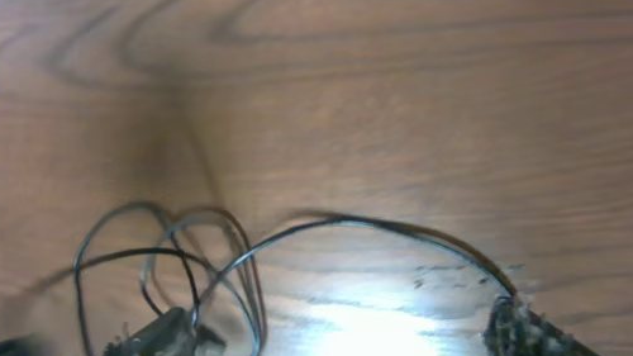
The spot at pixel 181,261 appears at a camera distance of 14.8 inches.
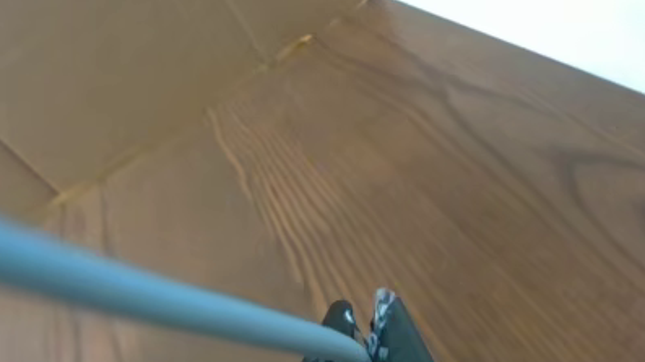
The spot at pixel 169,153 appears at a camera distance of 31.3 inches.
